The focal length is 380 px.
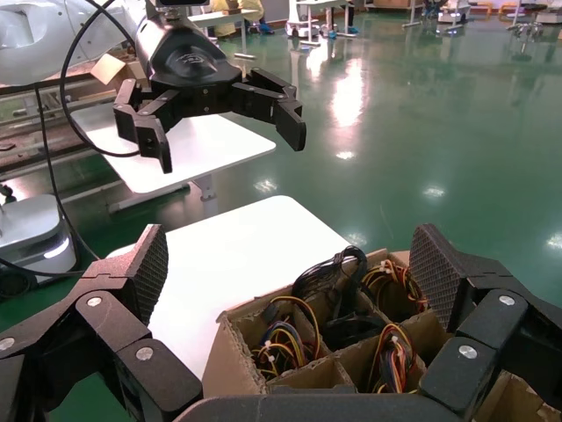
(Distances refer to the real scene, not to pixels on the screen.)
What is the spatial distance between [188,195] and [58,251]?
3.100 ft

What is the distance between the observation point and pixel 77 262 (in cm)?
196.9

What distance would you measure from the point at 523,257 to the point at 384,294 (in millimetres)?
1674

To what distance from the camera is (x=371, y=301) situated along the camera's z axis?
49.5 cm

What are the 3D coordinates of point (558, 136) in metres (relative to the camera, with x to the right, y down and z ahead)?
(2.088, -0.558, 2.968)

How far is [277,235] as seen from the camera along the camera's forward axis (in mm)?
1049

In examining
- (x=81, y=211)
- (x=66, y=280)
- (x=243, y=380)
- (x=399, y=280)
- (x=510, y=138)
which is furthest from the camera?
(x=510, y=138)

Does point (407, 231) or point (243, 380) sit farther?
point (407, 231)

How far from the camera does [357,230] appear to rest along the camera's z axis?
6.974 ft

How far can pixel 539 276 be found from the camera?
69.70 inches

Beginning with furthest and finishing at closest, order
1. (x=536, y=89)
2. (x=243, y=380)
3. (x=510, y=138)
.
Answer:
1. (x=536, y=89)
2. (x=510, y=138)
3. (x=243, y=380)

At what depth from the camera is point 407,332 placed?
18.51 inches

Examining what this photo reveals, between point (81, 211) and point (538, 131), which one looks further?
point (538, 131)

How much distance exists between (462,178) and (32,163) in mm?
2604

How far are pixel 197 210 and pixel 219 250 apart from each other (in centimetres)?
145.9

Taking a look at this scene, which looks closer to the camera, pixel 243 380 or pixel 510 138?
pixel 243 380

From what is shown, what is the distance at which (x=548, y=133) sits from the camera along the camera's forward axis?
3.034 m

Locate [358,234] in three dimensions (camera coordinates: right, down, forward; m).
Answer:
(0.417, 0.127, 2.097)

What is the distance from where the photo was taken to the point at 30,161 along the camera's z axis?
2066 millimetres

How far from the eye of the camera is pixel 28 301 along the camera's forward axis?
1754mm

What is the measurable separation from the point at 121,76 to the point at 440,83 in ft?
11.315

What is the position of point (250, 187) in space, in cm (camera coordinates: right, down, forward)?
(-20.8, -15.6, 257.8)

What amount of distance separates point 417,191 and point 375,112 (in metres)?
1.367
